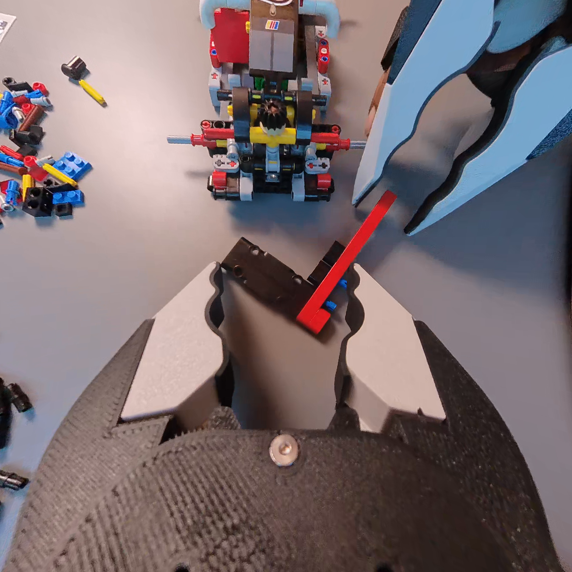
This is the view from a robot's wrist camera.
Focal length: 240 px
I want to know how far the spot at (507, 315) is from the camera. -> 16.0cm
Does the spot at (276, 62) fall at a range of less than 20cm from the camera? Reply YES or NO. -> YES
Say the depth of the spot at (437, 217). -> 14.9cm
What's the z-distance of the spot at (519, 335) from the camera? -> 15.7cm
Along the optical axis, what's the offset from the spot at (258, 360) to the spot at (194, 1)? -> 6.8cm
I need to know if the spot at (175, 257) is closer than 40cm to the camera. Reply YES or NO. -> YES
